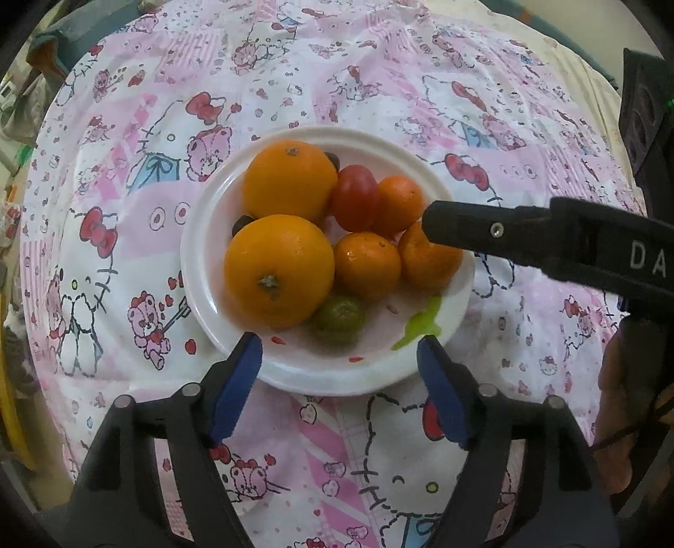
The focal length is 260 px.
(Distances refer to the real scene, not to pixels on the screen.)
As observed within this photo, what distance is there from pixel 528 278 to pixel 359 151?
188mm

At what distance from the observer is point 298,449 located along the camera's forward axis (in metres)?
0.14

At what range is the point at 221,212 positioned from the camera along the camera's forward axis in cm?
16.5

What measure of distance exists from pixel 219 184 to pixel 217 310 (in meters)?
0.09

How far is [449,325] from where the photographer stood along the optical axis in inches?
5.80

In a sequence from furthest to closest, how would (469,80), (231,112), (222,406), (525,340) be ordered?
(469,80) → (231,112) → (525,340) → (222,406)

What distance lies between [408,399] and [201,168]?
231mm

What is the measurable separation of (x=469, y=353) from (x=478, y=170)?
164 millimetres

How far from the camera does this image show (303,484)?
12.4 centimetres

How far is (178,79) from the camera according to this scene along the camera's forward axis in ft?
0.71

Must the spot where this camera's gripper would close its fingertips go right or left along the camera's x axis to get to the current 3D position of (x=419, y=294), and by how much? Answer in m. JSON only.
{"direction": "right", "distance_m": 0.056}

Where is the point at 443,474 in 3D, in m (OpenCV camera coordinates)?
(0.073, 0.141, 0.128)

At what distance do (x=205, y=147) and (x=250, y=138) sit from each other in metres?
0.04

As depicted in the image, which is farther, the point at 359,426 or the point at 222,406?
the point at 359,426

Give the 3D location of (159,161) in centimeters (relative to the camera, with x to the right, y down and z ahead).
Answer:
(-15.4, -9.4, 17.0)

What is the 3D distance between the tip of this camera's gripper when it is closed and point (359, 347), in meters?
0.03

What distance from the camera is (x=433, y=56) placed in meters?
0.27

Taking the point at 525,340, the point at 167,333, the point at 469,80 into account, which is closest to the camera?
the point at 167,333

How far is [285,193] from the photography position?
146 millimetres

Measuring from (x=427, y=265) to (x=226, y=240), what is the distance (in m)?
0.13

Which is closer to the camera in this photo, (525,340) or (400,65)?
(525,340)

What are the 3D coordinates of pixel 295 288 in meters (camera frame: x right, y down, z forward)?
(-0.020, 0.008, 0.123)

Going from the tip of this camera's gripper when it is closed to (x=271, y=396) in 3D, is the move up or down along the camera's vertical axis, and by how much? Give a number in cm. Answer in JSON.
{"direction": "down", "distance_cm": 4.3}

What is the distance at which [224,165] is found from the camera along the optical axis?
0.544 feet

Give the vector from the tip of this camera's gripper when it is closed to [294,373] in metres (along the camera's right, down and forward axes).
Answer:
(-0.024, 0.021, 0.000)

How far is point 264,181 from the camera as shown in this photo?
0.14 m
